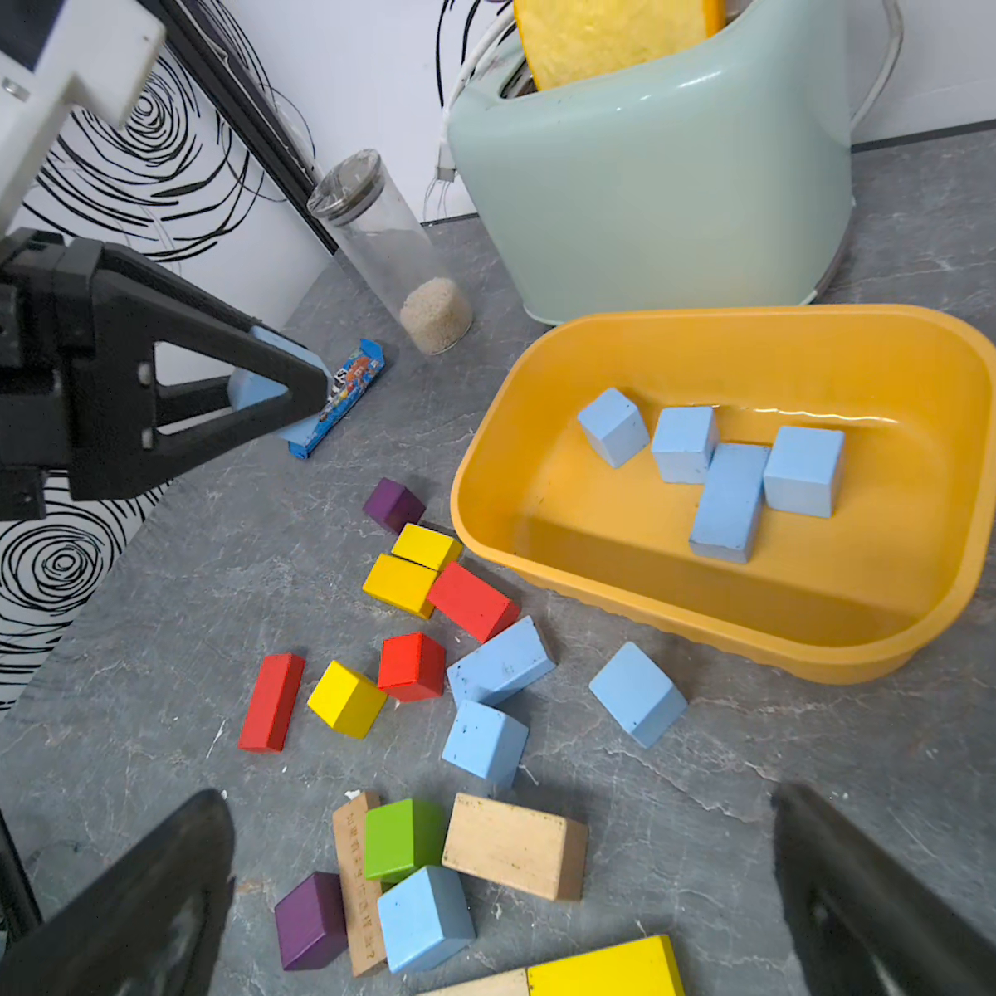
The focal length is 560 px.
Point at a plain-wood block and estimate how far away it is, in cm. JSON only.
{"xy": [514, 845], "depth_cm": 25.1}
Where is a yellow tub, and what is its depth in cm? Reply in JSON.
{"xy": [851, 586], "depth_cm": 26.2}
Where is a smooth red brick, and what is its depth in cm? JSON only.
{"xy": [276, 690], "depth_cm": 39.0}
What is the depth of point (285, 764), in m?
0.373
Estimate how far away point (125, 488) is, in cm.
18.2
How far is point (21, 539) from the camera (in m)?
0.627
